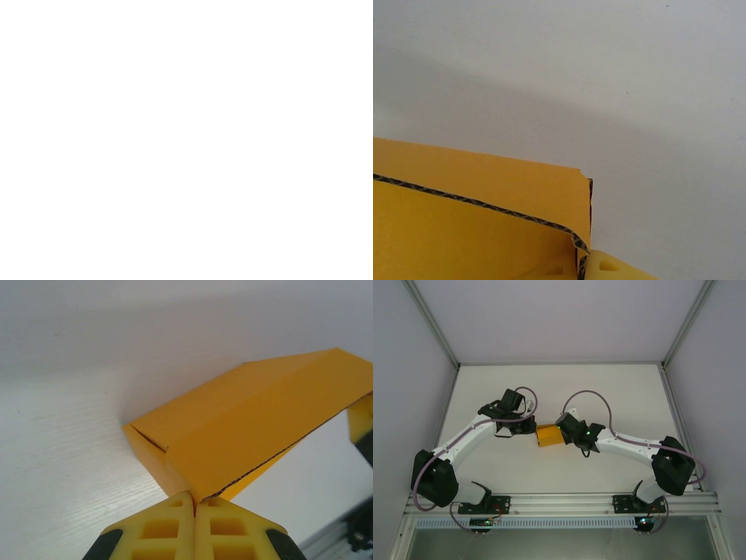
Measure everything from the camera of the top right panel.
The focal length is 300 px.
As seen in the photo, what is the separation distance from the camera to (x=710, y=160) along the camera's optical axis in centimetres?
21.6

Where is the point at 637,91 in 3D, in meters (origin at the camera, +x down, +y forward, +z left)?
(-0.037, 0.232, -0.060)

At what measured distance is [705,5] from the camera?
26.2cm

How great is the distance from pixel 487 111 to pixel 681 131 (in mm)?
145

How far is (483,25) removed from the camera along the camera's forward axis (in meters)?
0.24

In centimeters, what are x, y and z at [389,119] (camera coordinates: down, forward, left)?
(-1.4, 21.6, 11.8)

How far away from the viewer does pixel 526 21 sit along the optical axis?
0.25 m

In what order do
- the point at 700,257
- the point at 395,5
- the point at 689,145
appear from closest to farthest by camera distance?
the point at 700,257
the point at 689,145
the point at 395,5

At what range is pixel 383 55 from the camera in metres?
0.23

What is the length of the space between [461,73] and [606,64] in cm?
11.1

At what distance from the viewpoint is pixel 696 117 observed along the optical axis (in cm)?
22.7

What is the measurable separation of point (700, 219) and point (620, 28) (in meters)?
0.16

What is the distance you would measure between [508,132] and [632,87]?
101mm

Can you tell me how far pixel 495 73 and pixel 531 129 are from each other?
53mm

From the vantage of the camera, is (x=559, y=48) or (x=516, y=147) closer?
(x=516, y=147)

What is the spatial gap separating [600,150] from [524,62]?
0.09 m

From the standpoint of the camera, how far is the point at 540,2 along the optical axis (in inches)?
10.00

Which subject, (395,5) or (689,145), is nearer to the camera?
(689,145)

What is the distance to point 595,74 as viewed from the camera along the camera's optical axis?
0.771 feet

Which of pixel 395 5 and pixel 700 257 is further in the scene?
pixel 395 5

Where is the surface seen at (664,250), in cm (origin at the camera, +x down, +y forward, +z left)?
(7.4, 19.4, -7.0)

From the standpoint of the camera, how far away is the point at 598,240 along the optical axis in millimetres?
195

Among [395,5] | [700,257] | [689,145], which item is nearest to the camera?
[700,257]
